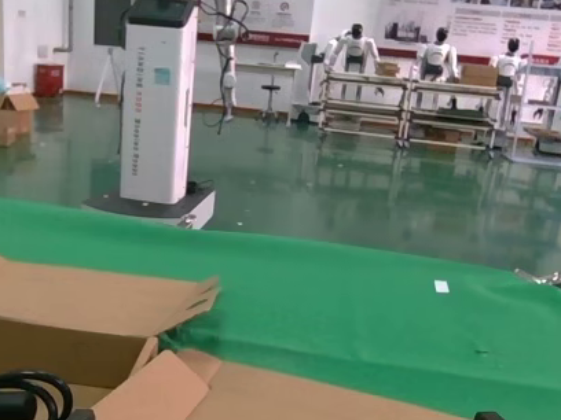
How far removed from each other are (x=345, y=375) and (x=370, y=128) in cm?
594.9

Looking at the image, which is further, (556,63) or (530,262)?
(556,63)

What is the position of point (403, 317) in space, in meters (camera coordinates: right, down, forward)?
(0.139, 0.123, 0.627)

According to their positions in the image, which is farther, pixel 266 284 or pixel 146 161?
pixel 146 161

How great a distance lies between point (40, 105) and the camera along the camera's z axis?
21.024ft

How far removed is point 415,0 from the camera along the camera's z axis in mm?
6292

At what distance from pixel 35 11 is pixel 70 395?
710.8cm

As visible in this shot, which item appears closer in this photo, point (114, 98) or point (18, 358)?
point (18, 358)

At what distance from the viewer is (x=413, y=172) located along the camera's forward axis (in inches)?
195.07

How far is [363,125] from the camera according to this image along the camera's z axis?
20.561 feet

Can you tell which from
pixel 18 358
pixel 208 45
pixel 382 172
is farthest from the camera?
pixel 208 45

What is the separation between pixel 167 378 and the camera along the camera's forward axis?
0.395 meters

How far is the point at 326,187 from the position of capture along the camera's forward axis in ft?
13.911

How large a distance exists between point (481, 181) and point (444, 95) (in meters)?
1.569

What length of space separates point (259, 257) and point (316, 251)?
92mm

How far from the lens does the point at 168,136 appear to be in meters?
2.509

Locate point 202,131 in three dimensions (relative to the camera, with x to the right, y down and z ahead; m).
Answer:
(-0.832, -0.843, 5.697)

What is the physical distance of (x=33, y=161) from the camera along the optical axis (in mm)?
4192

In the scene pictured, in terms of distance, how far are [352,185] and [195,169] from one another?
1.267 metres

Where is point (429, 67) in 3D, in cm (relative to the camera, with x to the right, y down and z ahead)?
(161.0, -154.6, 593.0)

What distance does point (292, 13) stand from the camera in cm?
641.3

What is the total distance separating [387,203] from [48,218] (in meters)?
3.394

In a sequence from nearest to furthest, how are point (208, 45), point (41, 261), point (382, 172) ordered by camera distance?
point (41, 261) → point (382, 172) → point (208, 45)
